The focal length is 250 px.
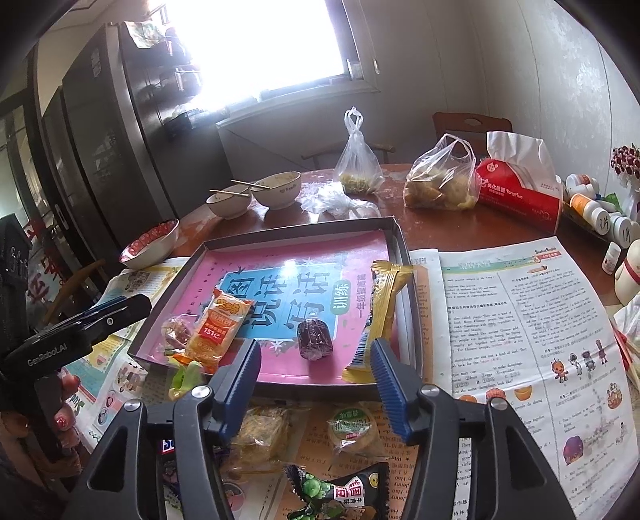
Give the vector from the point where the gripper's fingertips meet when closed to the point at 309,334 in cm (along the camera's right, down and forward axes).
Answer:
(-0.8, 0.8, 6.9)

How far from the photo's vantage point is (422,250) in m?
0.297

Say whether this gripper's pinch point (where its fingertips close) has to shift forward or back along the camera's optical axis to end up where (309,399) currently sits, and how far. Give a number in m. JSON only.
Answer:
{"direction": "forward", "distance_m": 0.039}

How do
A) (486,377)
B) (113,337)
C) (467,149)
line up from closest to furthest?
(486,377)
(113,337)
(467,149)

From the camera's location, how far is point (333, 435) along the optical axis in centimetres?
14.1

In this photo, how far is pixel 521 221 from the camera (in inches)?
12.09

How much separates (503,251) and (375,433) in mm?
282

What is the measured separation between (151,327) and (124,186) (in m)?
0.908

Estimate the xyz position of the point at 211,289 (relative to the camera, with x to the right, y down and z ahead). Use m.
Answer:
(-0.148, 0.014, 0.319)

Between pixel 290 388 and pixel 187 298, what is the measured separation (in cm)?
23.0

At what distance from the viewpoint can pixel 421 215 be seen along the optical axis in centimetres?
38.0

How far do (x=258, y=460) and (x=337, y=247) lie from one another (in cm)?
26.4

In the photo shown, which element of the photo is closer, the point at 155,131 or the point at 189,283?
the point at 189,283

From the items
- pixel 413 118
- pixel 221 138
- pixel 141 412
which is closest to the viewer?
pixel 141 412

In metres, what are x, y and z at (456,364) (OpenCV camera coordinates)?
(0.121, 0.073, 0.180)

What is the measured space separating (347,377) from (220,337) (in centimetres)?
12.5

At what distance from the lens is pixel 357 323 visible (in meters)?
0.227

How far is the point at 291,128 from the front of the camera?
3.736 ft

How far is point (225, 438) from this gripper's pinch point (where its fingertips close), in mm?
75

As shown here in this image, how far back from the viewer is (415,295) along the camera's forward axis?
0.649ft

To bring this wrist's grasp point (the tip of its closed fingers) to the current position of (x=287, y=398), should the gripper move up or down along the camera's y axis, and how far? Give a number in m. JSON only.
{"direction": "down", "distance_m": 0.054}

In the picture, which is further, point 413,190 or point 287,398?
point 413,190

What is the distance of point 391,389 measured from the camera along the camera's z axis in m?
0.083

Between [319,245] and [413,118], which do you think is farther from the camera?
[413,118]

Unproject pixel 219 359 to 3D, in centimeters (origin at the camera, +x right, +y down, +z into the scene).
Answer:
(-9.0, 7.3, 20.5)

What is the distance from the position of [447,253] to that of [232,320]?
27.2 cm

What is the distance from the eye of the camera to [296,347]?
22.1 cm
